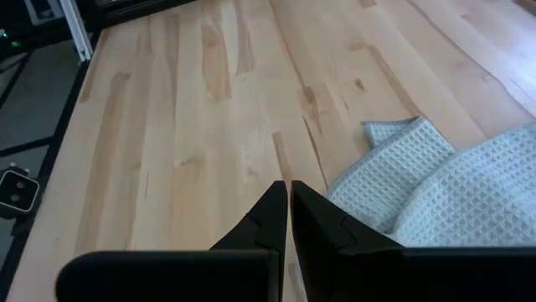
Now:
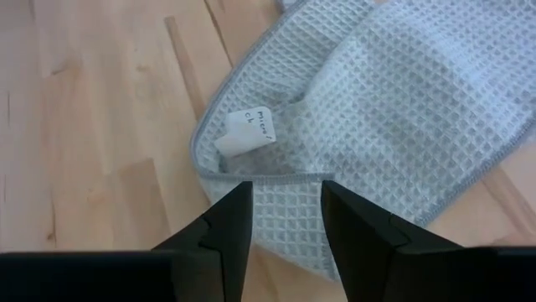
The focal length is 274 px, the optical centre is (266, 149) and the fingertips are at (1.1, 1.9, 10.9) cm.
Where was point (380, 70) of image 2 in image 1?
[460, 212]
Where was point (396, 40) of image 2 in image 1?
[475, 188]
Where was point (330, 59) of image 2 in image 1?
[416, 197]
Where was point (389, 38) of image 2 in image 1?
[469, 185]
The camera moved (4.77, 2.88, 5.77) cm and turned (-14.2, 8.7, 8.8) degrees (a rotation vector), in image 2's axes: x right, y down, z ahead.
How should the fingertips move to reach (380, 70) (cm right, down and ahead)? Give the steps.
Same point in image 1: (460, 212)
Lens distortion: small
Without the rotation = (460, 212) rotated by (14.2, -8.7, -8.8) degrees = (403, 116)
Parallax in y = 116 - 70 = 46 px
Pixels from centre = 116 - 149 = -33 px
Depth = (focal length * move down - pixels from centre * move ahead) / parallax = (274 * 2.88 - (-33) * 5.77) / 46 = (789.12 - (-190.41)) / 46 = 979.53 / 46 = 21.3 cm
Right of the camera = (x - centre x) * depth / focal length = (380 - 266) * 21.3 / 274 = 8.9 cm
Down from the camera = (y - centre y) * depth / focal length = (70 - 149) * 21.3 / 274 = -6.1 cm
From the fingertips = (right, down, depth) - fingertips = (8.9, -6.1, 21.3) - (1.1, 1.9, 10.9) = (7.8, -8.0, 10.4) cm
Between the fingers? no
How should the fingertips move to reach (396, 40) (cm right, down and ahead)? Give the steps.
Same point in image 1: (475, 188)
Lens distortion: small
Without the rotation = (475, 188) rotated by (14.2, -8.7, -8.8) degrees = (415, 93)
Parallax in y = 93 - 40 = 53 px
Pixels from centre = 93 - 149 = -56 px
Depth = (focal length * move down - pixels from centre * move ahead) / parallax = (274 * 2.88 - (-56) * 5.77) / 53 = (789.12 - (-323.12)) / 53 = 1112.24 / 53 = 21.0 cm
Right of the camera: about 10.1 cm
Down from the camera: about -8.4 cm
From the fingertips = (right, down, depth) - fingertips = (10.1, -8.4, 21.0) - (1.1, 1.9, 10.9) = (9.0, -10.3, 10.1) cm
Between the fingers? no
